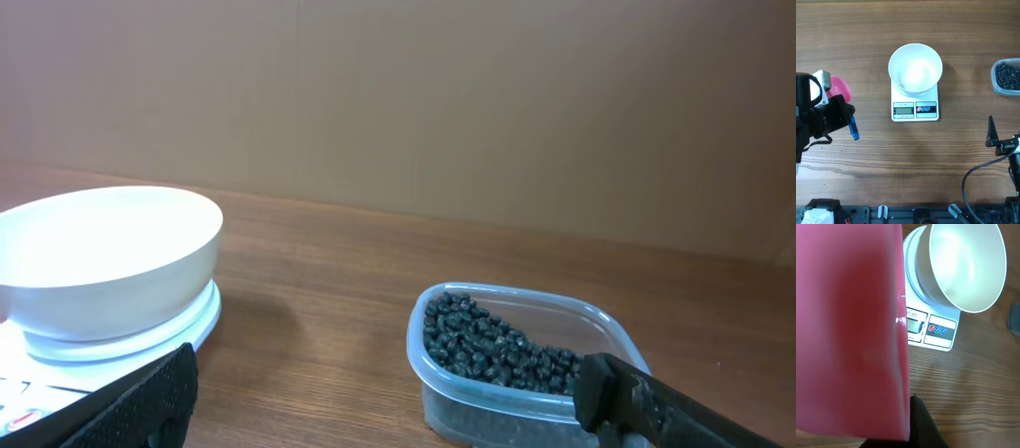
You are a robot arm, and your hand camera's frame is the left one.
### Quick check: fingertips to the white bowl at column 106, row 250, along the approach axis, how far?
0.249m

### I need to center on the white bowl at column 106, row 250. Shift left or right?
Left

